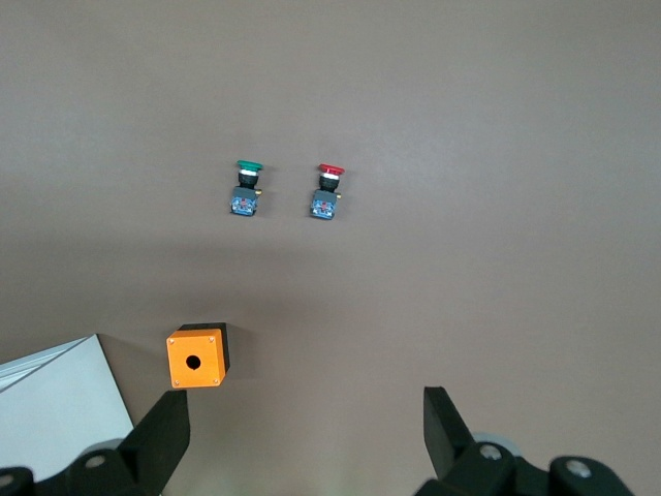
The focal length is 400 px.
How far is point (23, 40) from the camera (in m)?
0.577
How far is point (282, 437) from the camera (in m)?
0.671
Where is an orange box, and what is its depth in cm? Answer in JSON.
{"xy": [198, 353], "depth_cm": 58.3}
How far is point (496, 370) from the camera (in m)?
0.654
